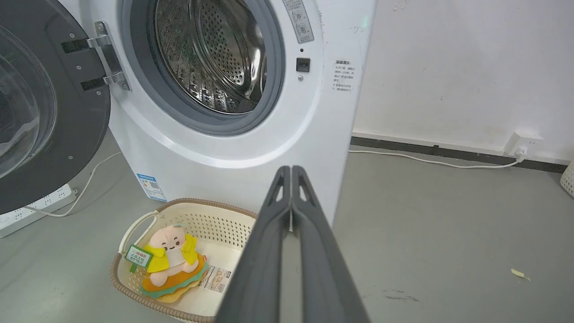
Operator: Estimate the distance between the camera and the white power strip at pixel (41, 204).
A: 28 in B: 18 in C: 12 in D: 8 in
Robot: A
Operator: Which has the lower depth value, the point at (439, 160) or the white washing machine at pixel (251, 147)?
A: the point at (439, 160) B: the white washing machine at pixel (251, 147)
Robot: B
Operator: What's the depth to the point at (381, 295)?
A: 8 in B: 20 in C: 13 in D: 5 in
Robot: B
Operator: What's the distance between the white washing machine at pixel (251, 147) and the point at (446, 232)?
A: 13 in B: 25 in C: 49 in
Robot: B
